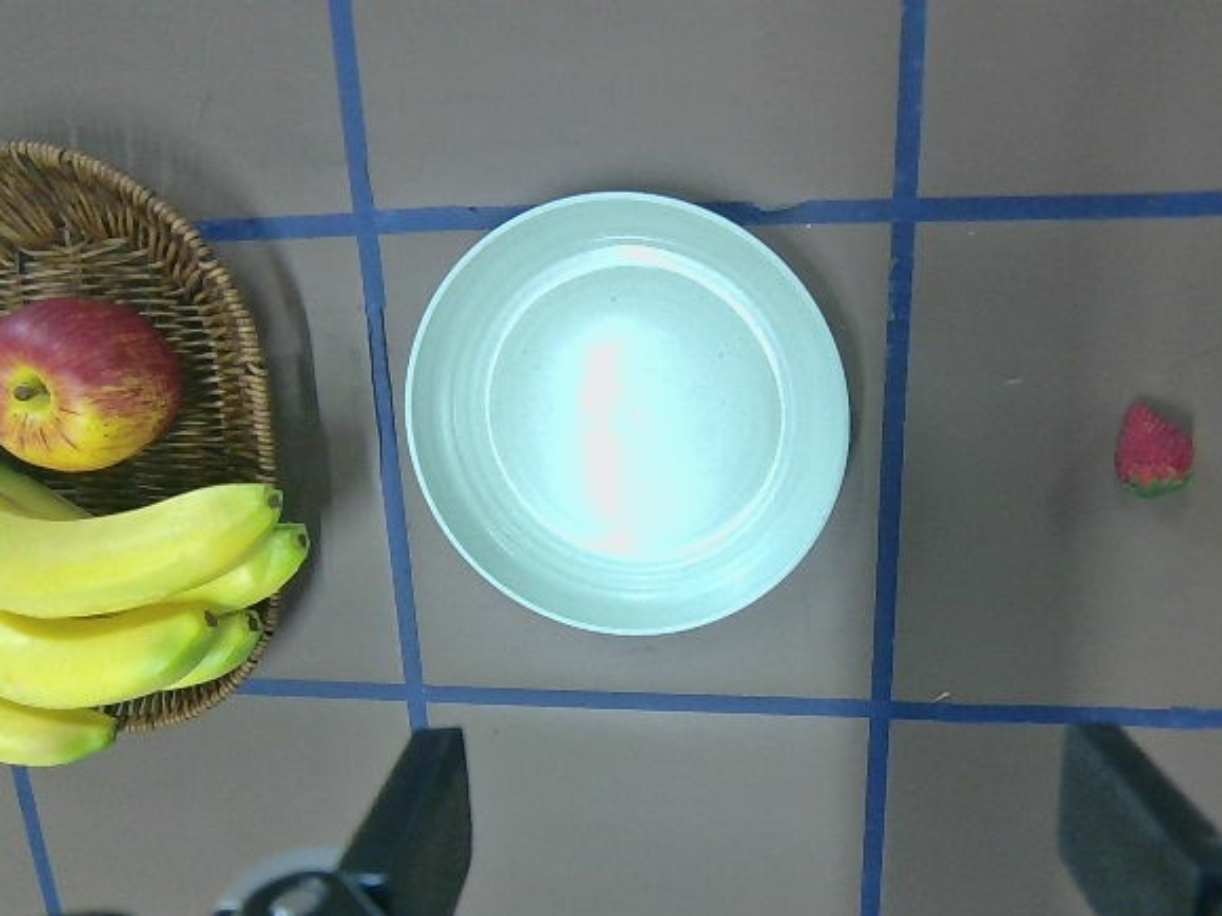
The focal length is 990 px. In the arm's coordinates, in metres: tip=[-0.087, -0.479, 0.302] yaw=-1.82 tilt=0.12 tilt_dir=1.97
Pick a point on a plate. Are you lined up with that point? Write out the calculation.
Plate: pixel (625, 406)
Spot straight below the gripper: (793, 411)
Offset right in the picture ≈ -0.076 m
Offset up in the picture ≈ 0.002 m
Picture right, in the arm's axes = (cos(yaw), sin(yaw)) = (cos(-1.82), sin(-1.82)) = (-0.247, -0.969)
Picture up, in the arm's axes = (-sin(yaw), cos(yaw)) = (0.969, -0.247)
Move = offset right × picture right + offset up × picture up = -0.076 × (-0.247, -0.969) + 0.002 × (0.969, -0.247) = (0.021, 0.073) m
Target = tip + move = (-0.087, -0.479) + (0.021, 0.073) = (-0.066, -0.406) m
Length of the move = √(0.021² + 0.073²) = 0.076 m
Lined up (within 0.02 m)? 0.076 ≥ 0.02, so no
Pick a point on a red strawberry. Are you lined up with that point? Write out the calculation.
Red strawberry: pixel (1155, 452)
Spot straight below the gripper: (793, 411)
Offset right in the picture ≈ 0.151 m
Offset up in the picture ≈ -0.014 m
Picture right, in the arm's axes = (cos(yaw), sin(yaw)) = (cos(-1.82), sin(-1.82)) = (-0.247, -0.969)
Picture up, in the arm's axes = (-sin(yaw), cos(yaw)) = (0.969, -0.247)
Move = offset right × picture right + offset up × picture up = 0.151 × (-0.247, -0.969) + (-0.014) × (0.969, -0.247) = (-0.051, -0.143) m
Target = tip + move = (-0.087, -0.479) + (-0.051, -0.143) = (-0.138, -0.622) m
Length of the move = √((-0.051)² + (-0.143)²) = 0.152 m
Lined up (within 0.02 m)? 0.152 ≥ 0.02, so no
